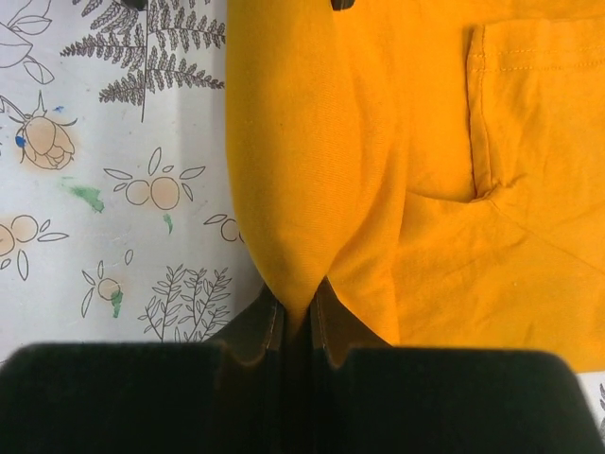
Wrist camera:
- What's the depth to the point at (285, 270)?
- Roughly 0.110 meters from the viewpoint.
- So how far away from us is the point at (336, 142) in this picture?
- Roughly 0.121 meters from the viewpoint.
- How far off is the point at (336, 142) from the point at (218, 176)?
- Estimated: 0.053 meters.
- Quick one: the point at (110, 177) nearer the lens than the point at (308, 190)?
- no
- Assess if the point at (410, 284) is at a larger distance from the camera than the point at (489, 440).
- yes
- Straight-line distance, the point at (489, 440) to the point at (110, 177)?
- About 0.146 meters, straight-line.
